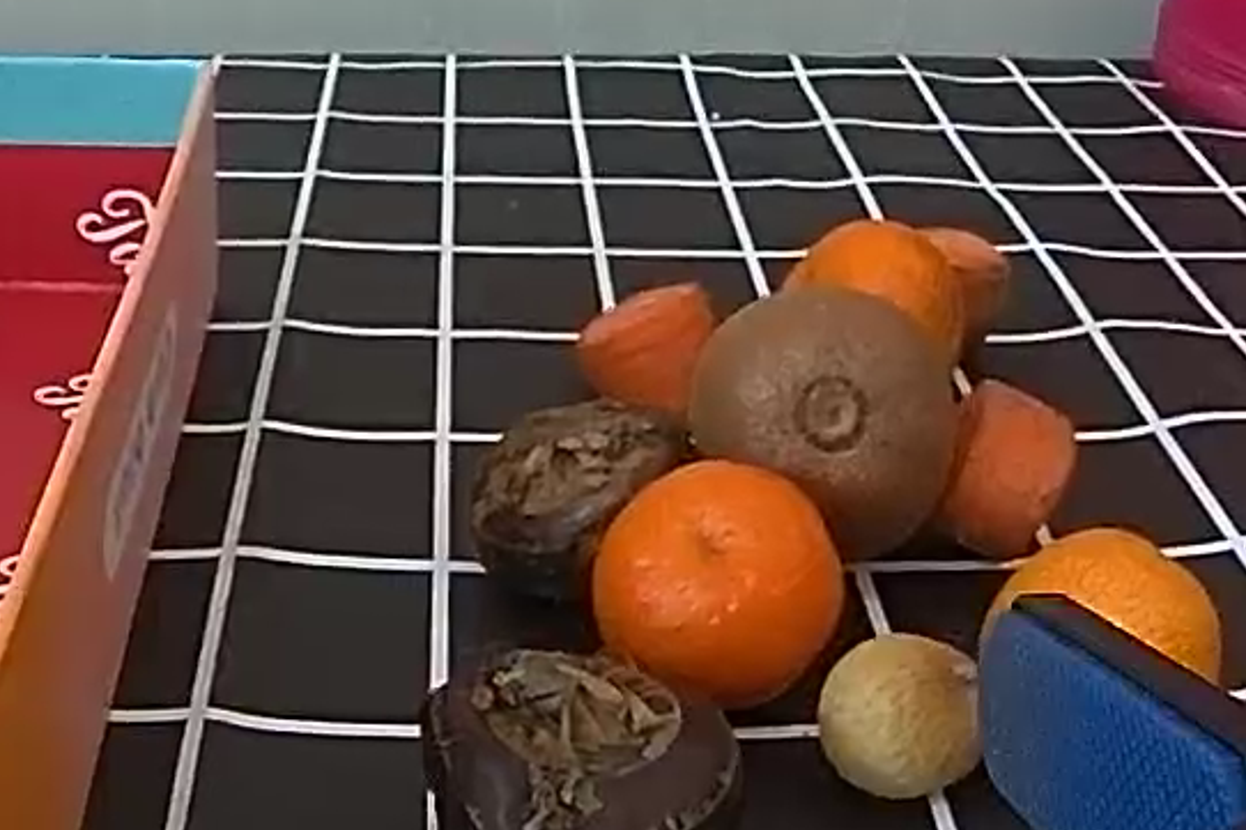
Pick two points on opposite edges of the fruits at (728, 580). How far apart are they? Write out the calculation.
Actual size ~ 3.7 cm
Edges: (610, 525), (833, 629)
Apparent size = sqrt((833 - 610)**2 + (629 - 525)**2) = 246 px
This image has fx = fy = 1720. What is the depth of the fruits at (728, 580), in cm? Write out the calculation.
Depth = focal length * actual size / apparent size = 1720 * 3.7 / 246 = 25.9 cm
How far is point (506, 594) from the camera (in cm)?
29.0
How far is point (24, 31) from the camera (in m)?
0.598
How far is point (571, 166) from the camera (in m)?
0.471
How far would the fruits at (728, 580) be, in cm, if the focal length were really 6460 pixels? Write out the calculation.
Depth = focal length * actual size / apparent size = 6460 * 3.7 / 246 = 97.2 cm
